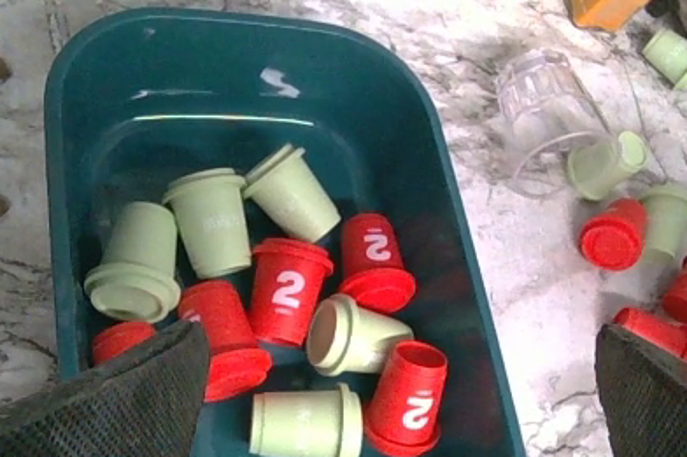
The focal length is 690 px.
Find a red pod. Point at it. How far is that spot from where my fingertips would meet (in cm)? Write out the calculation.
Where the fingertips would meet: at (377, 337), depth: about 15.0 cm
Red pod: at (400, 417), depth: about 28.7 cm
Ahead = object depth - fingertip depth = 28.7 - 15.0 = 13.7 cm
Right of the fingertips: about 0.4 cm
Down from the fingertips: about 5.0 cm
Total distance = sqrt(ahead^2 + right^2 + down^2) = sqrt(13.7^2 + 0.4^2 + 5.0^2) = 14.6 cm
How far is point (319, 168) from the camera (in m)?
0.352
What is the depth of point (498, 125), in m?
0.427
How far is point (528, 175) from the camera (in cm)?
42.1
